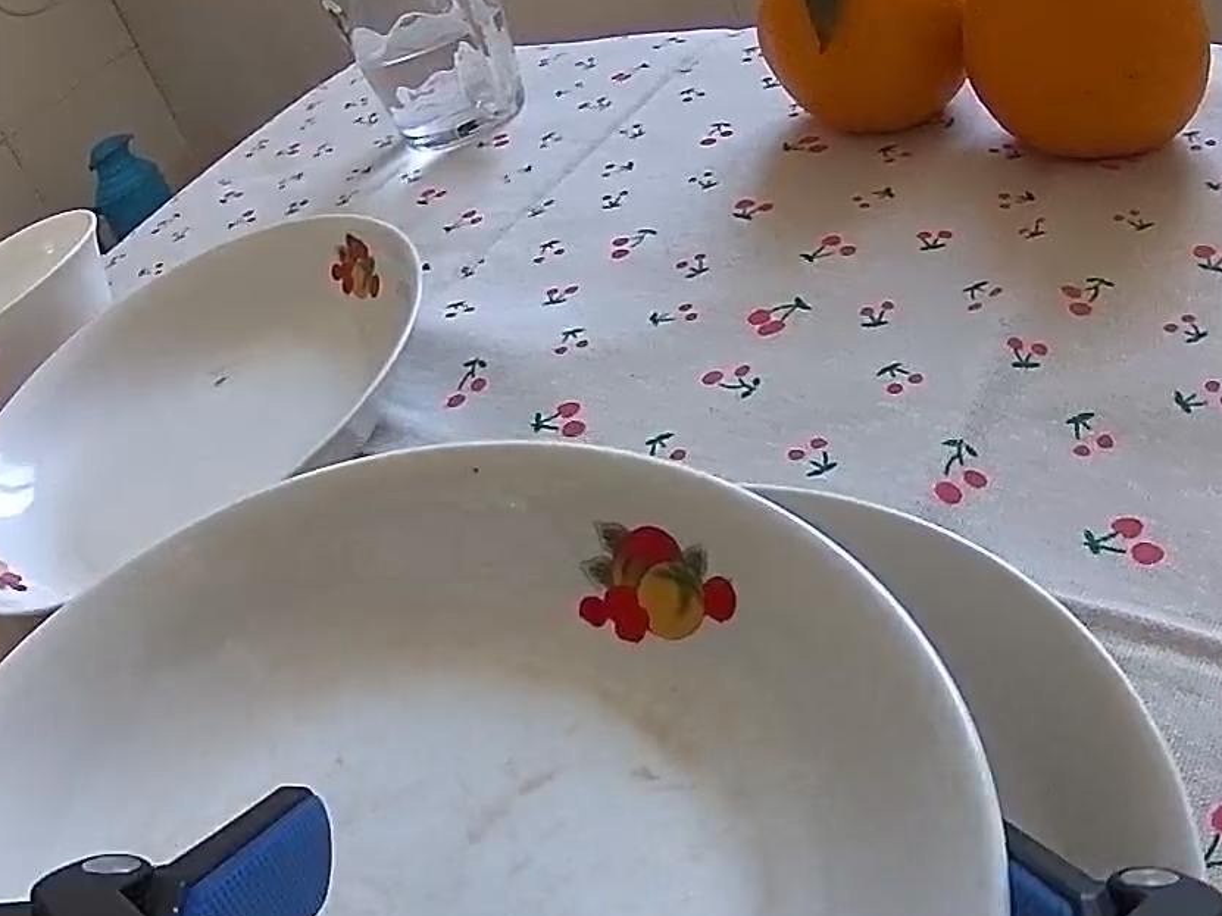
Query: To drag the large white plate at pixel (1074, 746) away from the centre of the photo, which way should it be pulled, left or right?
(A) right (B) left
Result: A
Query: Which way should the camera pan to push the large white plate at pixel (1074, 746) further from the centre of the view, left or right?
(A) left (B) right
Result: A
